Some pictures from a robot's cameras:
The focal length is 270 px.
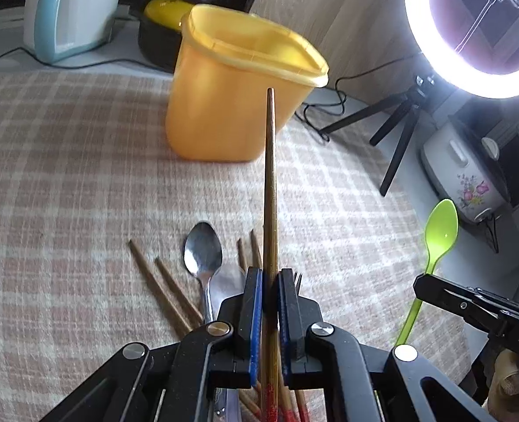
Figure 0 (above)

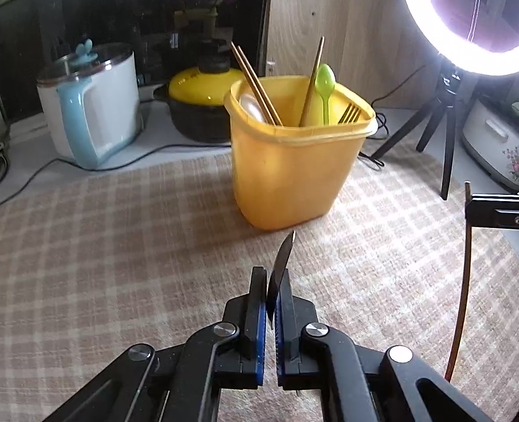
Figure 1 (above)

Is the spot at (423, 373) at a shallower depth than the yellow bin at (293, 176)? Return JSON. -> {"value": true}
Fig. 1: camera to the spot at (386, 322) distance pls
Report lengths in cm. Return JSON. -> {"value_cm": 25.2}
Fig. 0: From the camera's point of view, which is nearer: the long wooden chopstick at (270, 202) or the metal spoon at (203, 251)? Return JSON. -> {"value": "long wooden chopstick"}
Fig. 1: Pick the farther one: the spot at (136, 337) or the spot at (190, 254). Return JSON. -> {"value": "spot at (190, 254)"}
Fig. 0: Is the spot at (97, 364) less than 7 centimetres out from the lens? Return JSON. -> {"value": false}
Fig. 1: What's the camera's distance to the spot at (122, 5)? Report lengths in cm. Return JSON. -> {"value_cm": 36.7}
